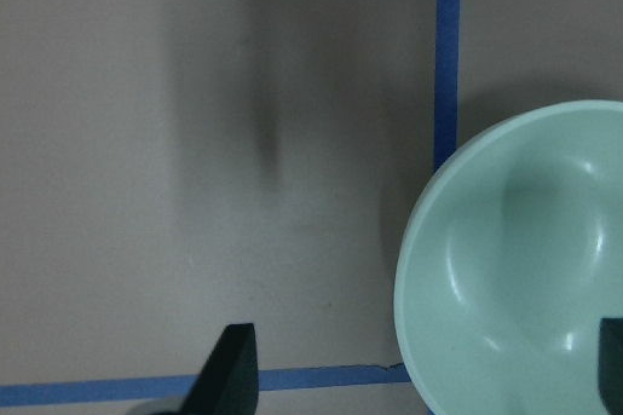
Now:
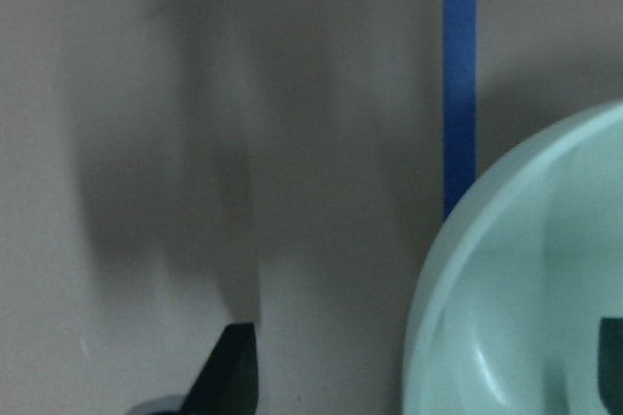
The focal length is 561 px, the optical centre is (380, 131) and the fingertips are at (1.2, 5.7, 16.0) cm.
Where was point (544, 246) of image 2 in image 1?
[500, 201]
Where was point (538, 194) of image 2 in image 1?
[494, 162]
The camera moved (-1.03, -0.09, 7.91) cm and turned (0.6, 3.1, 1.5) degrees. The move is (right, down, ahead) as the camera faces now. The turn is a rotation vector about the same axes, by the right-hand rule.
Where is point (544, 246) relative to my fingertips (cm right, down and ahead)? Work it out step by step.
Match in image 1: (500, 201)
Lens distortion: small
Without the rotation = (500, 201) rotated by (-0.6, -3.1, -1.5) degrees = (471, 203)
Shift in x = 471 - 544 = -73 px
Pixels from centre = 471 - 380 = 91 px
Depth = (focal length · move right - pixels from centre · move ahead) / shift = (561 · (-1.03) - 91 · 7.91) / (-73) = (-577.83 - 719.81) / (-73) = -1297.64 / (-73) = 17.8 cm
Right of the camera = (x - centre x) · depth / focal length = (544 - 380) · 17.8 / 561 = 5.2 cm
Down from the camera = (y - centre y) · depth / focal length = (246 - 131) · 17.8 / 561 = 3.6 cm
From the fingertips = (right, down, depth) - fingertips = (5.2, 3.6, 17.8) - (1.2, 5.7, 16.0) = (4.0, -2.1, 1.8) cm
Between the fingers? no
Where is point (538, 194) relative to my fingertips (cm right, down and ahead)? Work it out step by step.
Match in image 1: (494, 162)
Lens distortion: small
Without the rotation = (494, 162) rotated by (-0.6, -3.1, -1.5) degrees = (464, 165)
Shift in x = 464 - 538 = -74 px
Pixels from centre = 464 - 380 = 84 px
Depth = (focal length · move right - pixels from centre · move ahead) / shift = (561 · (-1.03) - 84 · 7.91) / (-74) = (-577.83 - 664.44) / (-74) = -1242.27 / (-74) = 16.8 cm
Right of the camera = (x - centre x) · depth / focal length = (538 - 380) · 16.8 / 561 = 4.7 cm
Down from the camera = (y - centre y) · depth / focal length = (194 - 131) · 16.8 / 561 = 1.9 cm
From the fingertips = (right, down, depth) - fingertips = (4.7, 1.9, 16.8) - (1.2, 5.7, 16.0) = (3.5, -3.8, 0.8) cm
Between the fingers? no
